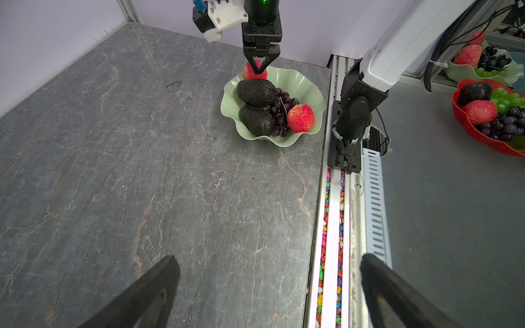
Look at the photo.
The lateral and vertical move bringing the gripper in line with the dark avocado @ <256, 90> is 0.5 in left and 1.6 in up.
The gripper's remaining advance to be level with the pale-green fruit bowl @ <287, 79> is 17.2 in.
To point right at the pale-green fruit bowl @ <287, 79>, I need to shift 2.4 in right and 2.1 in up.
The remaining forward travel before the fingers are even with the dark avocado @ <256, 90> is 12.8 in.
